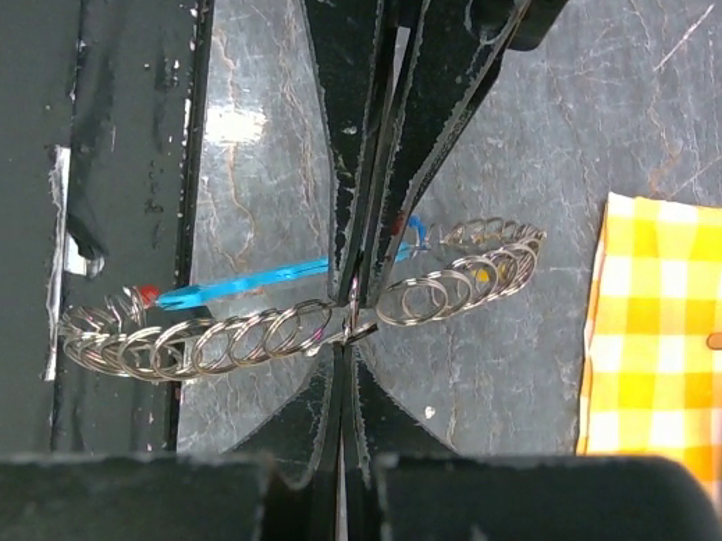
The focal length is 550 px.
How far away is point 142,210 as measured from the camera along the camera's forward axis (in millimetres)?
299

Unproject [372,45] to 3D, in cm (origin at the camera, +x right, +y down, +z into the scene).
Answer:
(0.2, -4.1, 10.1)

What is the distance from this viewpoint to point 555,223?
1.165 feet

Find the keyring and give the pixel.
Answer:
[230,341]

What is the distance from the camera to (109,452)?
0.294m

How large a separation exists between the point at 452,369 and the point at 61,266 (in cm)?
23.3

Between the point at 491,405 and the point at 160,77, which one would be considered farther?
the point at 491,405

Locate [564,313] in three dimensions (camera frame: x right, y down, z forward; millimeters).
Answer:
(133, 28, 356)

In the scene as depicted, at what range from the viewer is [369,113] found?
11.0cm

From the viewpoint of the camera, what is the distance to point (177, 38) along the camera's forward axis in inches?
11.99

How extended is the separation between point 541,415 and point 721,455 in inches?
5.53

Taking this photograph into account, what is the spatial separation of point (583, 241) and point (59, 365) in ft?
1.067

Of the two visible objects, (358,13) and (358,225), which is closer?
(358,13)

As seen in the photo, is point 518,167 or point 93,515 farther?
point 518,167

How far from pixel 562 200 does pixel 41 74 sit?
0.315 m

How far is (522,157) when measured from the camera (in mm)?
350

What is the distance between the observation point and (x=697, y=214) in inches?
14.48

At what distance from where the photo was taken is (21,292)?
0.283 m
